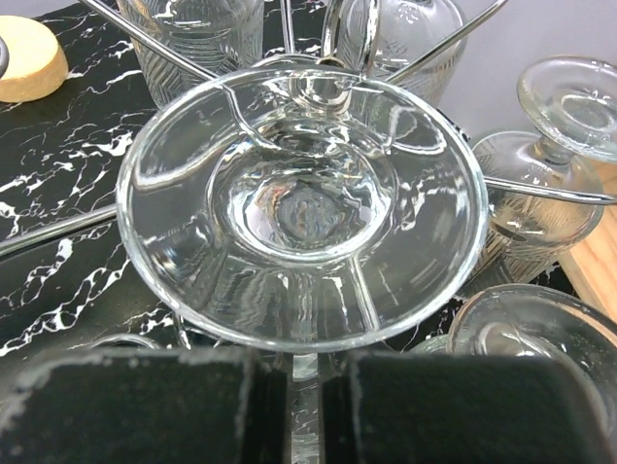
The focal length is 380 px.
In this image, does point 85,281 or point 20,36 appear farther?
point 20,36

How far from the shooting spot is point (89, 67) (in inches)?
19.94

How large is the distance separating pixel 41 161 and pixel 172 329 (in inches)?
9.98

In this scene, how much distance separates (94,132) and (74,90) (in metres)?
0.071

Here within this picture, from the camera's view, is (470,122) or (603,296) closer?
(603,296)

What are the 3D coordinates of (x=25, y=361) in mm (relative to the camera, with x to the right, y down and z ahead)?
(-272, 124, 363)

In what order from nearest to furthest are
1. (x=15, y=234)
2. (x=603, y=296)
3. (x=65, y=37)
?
(x=603, y=296)
(x=15, y=234)
(x=65, y=37)

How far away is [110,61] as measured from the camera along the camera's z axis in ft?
1.693

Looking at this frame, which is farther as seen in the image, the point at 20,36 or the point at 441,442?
the point at 20,36

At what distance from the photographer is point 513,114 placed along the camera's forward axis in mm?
506

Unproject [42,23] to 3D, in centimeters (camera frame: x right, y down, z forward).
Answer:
(-32.9, -25.7, 47.3)

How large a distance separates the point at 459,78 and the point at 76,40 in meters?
0.532

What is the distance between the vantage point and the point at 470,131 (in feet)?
1.887

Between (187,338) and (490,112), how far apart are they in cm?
49.0

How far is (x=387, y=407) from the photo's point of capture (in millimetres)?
37

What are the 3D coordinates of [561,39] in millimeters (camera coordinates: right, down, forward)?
(279, -212, 415)

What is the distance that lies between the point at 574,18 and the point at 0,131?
2.145ft

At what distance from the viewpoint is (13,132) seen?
451 millimetres

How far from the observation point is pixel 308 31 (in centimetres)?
60.7

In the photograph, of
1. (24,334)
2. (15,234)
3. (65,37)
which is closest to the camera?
(24,334)

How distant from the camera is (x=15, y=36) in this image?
0.458 meters

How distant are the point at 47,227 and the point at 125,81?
0.733 ft

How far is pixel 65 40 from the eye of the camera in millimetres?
516
